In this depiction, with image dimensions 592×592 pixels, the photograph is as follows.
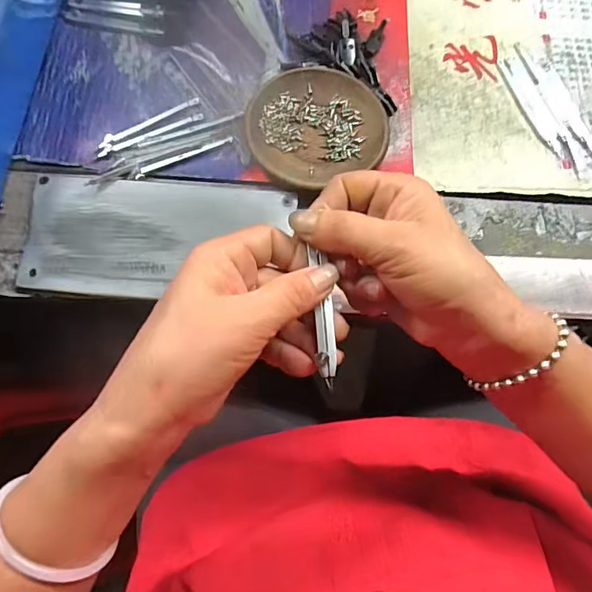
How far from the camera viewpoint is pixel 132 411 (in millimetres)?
197

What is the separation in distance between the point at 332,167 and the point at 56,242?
220 mm

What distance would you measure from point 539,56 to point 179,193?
0.35m

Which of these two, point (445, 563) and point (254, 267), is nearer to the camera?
point (254, 267)

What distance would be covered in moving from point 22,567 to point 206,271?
16.2cm

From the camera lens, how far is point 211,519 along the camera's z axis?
1.180 feet

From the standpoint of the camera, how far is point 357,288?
0.25m

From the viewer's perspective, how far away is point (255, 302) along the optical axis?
213 mm

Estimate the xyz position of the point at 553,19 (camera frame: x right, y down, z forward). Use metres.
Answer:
(0.240, -0.258, 0.421)

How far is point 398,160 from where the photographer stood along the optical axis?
14.96 inches

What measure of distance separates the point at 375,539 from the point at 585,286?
0.807 ft

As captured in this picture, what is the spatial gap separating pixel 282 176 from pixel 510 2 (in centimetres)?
29.3

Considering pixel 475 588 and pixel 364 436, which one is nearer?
pixel 475 588

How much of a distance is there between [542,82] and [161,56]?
0.34 metres

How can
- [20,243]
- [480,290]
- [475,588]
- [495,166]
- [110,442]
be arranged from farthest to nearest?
1. [495,166]
2. [20,243]
3. [475,588]
4. [480,290]
5. [110,442]

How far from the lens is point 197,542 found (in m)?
0.35

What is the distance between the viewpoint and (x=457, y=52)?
41.0cm

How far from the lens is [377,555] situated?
12.04 inches

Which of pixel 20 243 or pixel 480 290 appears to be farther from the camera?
pixel 20 243

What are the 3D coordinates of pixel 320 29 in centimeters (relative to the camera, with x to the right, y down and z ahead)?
(2.1, -23.7, 40.2)

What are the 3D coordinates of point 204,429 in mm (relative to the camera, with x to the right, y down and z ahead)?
(-86, 126, 426)

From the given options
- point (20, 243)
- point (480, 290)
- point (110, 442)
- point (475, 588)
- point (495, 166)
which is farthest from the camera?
point (495, 166)

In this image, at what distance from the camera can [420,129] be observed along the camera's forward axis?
38.7cm
